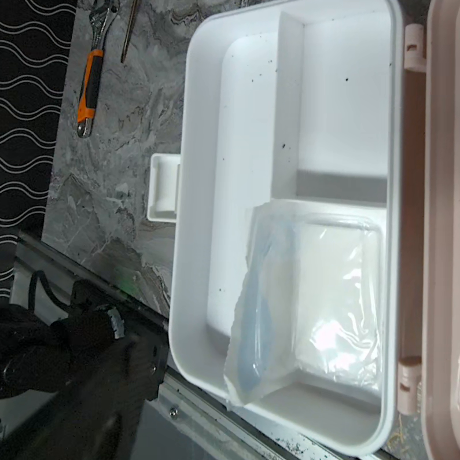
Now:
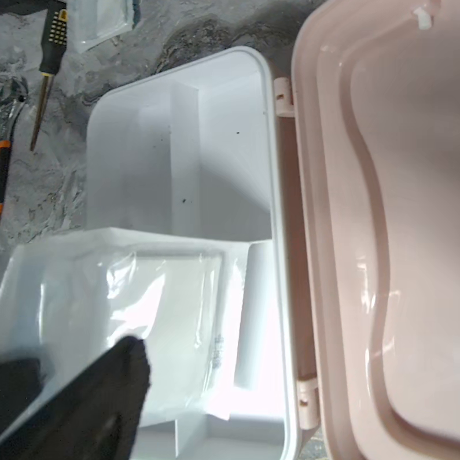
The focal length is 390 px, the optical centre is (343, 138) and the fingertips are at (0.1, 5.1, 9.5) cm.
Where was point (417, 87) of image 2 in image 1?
out of view
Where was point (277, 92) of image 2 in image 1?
[408, 41]
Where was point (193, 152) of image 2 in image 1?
[296, 95]
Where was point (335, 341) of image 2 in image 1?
[443, 331]
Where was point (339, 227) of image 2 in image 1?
out of view
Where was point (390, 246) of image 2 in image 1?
out of view
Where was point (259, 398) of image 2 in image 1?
[356, 365]
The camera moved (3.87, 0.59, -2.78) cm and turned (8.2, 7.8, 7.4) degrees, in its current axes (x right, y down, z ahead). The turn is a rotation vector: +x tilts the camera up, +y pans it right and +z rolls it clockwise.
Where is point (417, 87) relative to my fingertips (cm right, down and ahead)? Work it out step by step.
In image 1: out of view, so can't triangulate
Depth by eye ≈ 18.8 cm
Right of the camera ≈ 3.6 cm
Down from the camera ≈ -2.3 cm
From the fingertips = (right, down, depth) - fingertips = (3.6, -2.3, 18.8) - (0.1, 5.1, 9.5) = (3.5, -7.4, 9.3) cm
Is that point where the fingertips would close? no
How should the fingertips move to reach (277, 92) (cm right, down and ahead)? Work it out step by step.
In image 1: (408, 41)
Lens distortion: small
With the camera's turn undone = (408, 41) rotated by (-8.2, -7.8, -7.4) degrees = (344, 95)
Shift in x = 344 - 277 = 67 px
Pixels from centre = 344 - 343 = 1 px
Depth = (focal length * move right - pixels from centre * move ahead) / shift = (390 * 3.87 - 1 * (-2.78)) / 67 = (1509.3 - (-2.78)) / 67 = 1512.08 / 67 = 22.6 cm
Right of the camera ≈ -3.8 cm
Down from the camera ≈ -2.5 cm
From the fingertips = (right, down, depth) - fingertips = (-3.8, -2.5, 22.6) - (0.1, 5.1, 9.5) = (-3.9, -7.6, 13.1) cm
Is that point where the fingertips would close? no
